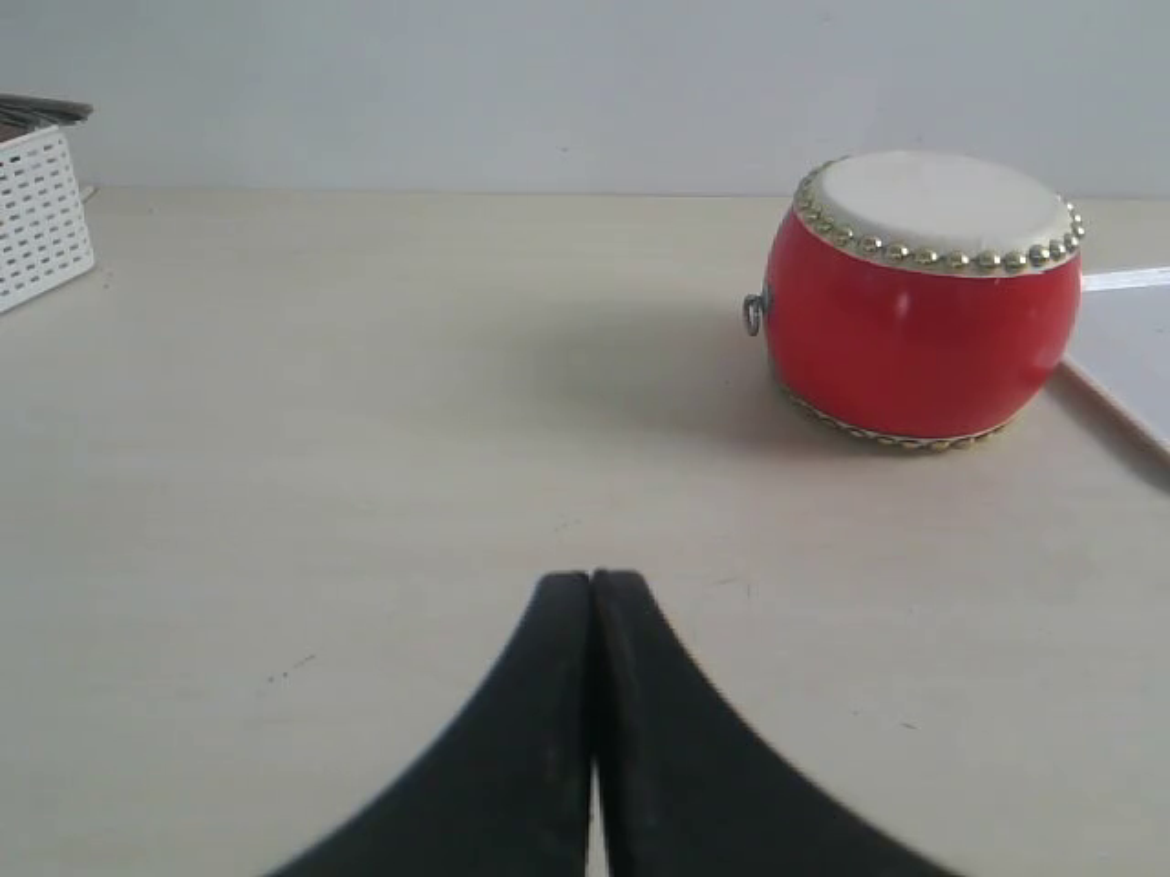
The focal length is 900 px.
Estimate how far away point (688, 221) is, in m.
0.63
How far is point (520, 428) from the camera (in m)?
0.44
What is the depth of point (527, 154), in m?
0.65
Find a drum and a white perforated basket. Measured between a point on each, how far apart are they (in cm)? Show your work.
Drum: pixel (916, 306), depth ~ 37.0 cm
White perforated basket: pixel (46, 251), depth ~ 53.0 cm
Gap across the image ~ 45.2 cm
Depth gap = 53.0 - 37.0 = 16.0 cm
Straight-line distance = sqrt(gap across the image**2 + depth gap**2) = sqrt(45.2**2 + 16.0**2) = 47.9 cm
